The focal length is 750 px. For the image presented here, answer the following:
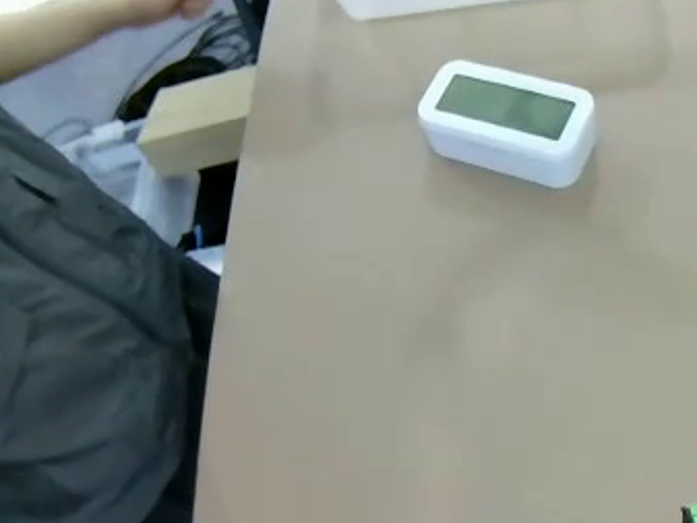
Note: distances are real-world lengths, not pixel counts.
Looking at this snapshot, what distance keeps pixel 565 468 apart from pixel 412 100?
14.13 inches

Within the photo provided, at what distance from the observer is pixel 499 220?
58.5cm

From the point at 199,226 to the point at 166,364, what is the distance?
108.7 cm

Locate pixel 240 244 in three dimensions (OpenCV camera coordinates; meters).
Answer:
(-0.095, -0.015, 0.658)

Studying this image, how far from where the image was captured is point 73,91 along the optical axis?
2.443 metres

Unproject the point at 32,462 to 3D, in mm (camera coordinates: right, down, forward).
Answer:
(-284, 168, 608)

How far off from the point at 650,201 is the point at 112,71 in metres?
2.217

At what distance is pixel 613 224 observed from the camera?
1.811 feet

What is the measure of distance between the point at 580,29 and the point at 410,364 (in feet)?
1.158

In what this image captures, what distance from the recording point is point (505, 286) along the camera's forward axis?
0.556m

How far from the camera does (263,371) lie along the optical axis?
23.22 inches

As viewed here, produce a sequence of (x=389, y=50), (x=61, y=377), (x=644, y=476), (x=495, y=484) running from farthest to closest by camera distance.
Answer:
(x=389, y=50) → (x=61, y=377) → (x=495, y=484) → (x=644, y=476)

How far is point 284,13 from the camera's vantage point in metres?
0.794

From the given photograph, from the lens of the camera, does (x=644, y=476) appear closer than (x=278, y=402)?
Yes

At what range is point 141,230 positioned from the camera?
30.96 inches

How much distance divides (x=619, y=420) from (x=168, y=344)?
0.457m

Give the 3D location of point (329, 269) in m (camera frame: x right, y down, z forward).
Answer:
(-0.015, 0.007, 0.615)

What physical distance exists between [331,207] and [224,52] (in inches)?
66.92

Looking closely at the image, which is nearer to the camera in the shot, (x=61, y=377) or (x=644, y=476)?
(x=644, y=476)

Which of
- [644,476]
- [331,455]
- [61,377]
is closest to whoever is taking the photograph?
[644,476]

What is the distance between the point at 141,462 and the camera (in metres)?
0.690

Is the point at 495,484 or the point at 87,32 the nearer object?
the point at 495,484

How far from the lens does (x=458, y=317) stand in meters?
0.558
